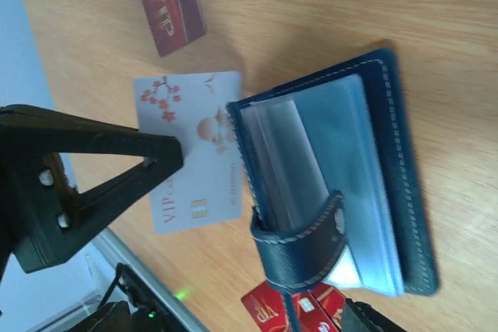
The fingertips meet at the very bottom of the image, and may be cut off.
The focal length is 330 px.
Operator: what sideways move puts the gripper in line with the wallet seen at (323, 139)?
Robot: Just about 3.6 centimeters right.
Operator: How big is the gap between the gripper tips and the red credit card seen at (177, 23)?
Robot: It's 17.4 centimeters.
Operator: Is the wallet seen at (323, 139) still farther away than 5 centimeters along the line the tool tip is pointing? Reply YES or NO.
Robot: YES
